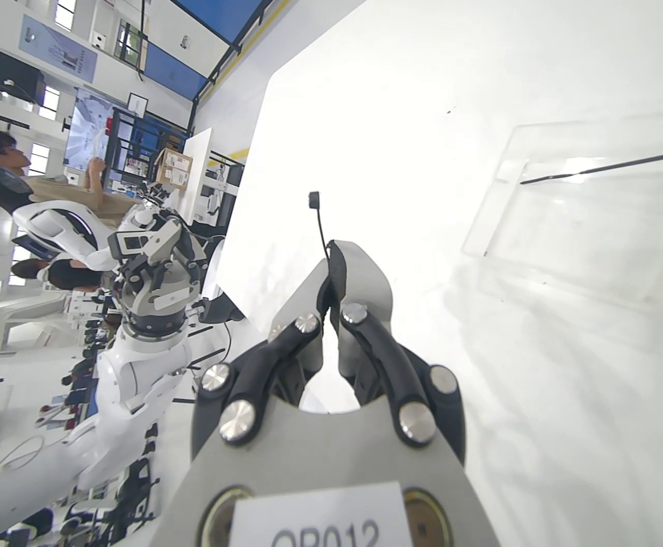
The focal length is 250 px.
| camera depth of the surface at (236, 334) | 216.3 cm. |
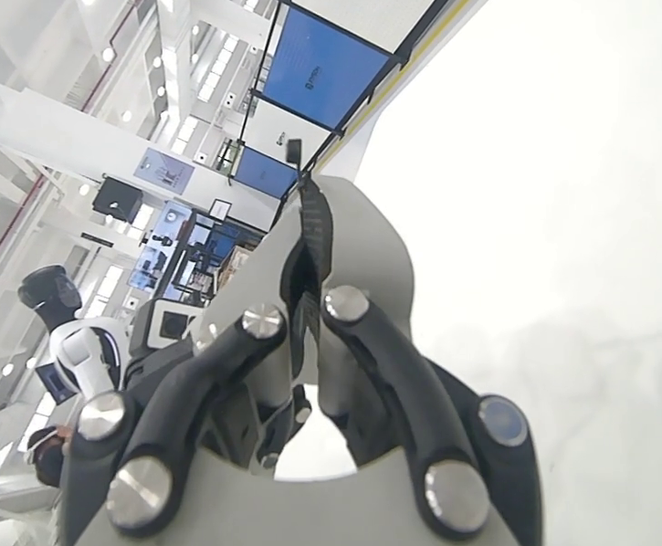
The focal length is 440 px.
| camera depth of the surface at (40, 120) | 381.1 cm. |
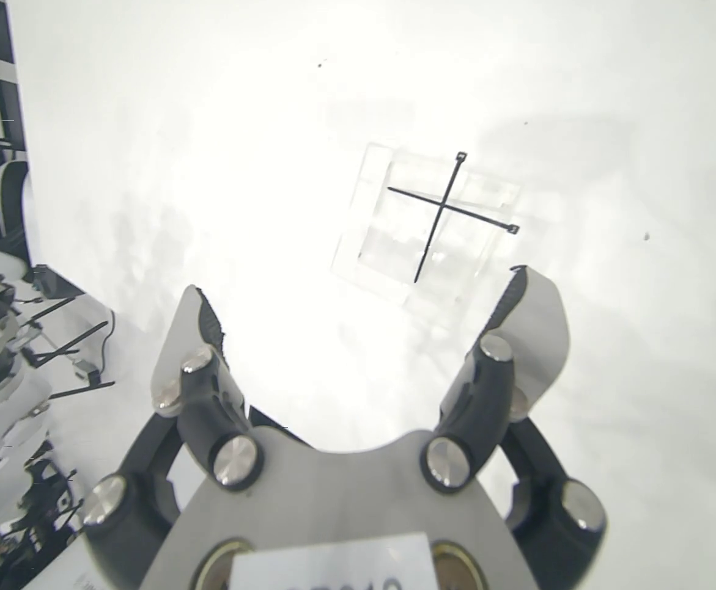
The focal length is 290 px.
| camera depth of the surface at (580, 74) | 14.4 cm. |
